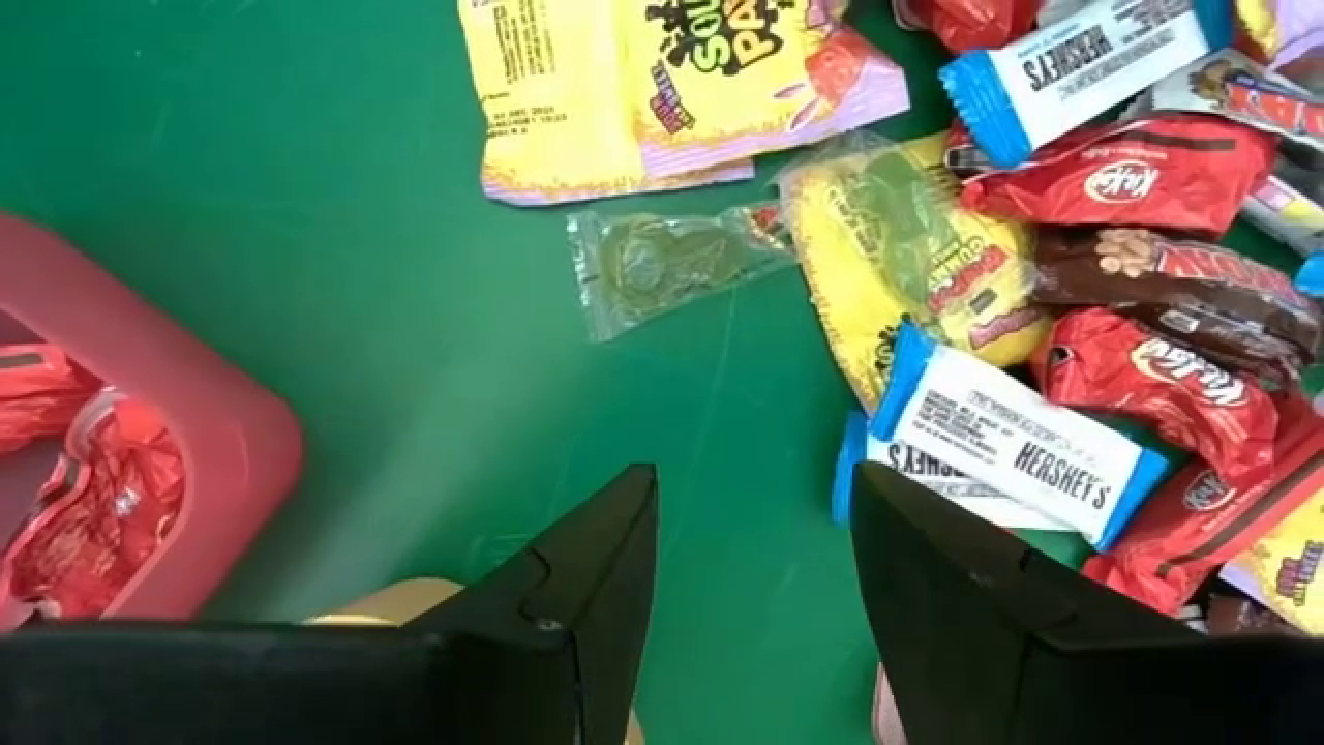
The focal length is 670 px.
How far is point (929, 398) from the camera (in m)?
0.187
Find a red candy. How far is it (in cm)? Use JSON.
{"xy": [1114, 371], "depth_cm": 18.3}
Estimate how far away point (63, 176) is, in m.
0.190
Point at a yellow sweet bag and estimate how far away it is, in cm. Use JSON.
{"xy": [760, 79], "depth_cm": 18.3}
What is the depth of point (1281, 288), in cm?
18.6
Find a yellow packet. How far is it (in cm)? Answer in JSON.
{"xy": [563, 156], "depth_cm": 19.0}
